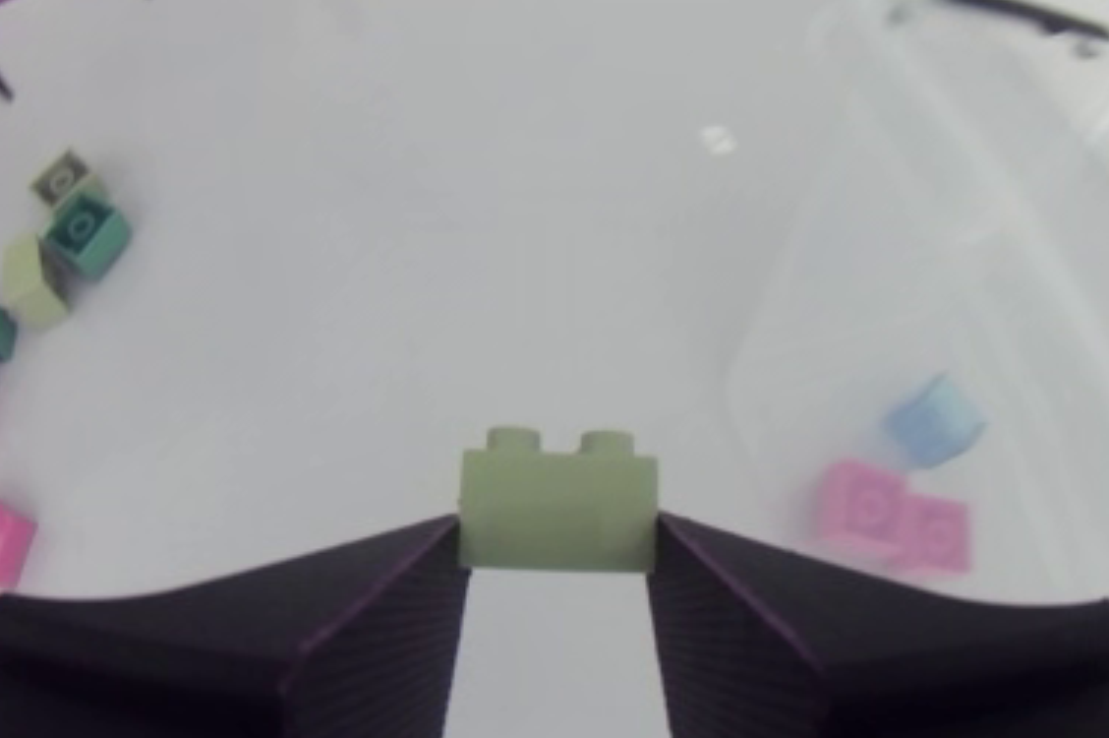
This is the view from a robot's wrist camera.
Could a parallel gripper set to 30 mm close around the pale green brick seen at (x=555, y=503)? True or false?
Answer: true
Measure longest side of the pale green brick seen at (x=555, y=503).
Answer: 30 mm
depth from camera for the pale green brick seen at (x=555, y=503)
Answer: 100 mm
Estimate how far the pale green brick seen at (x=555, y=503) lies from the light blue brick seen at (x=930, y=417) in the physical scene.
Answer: 101 mm
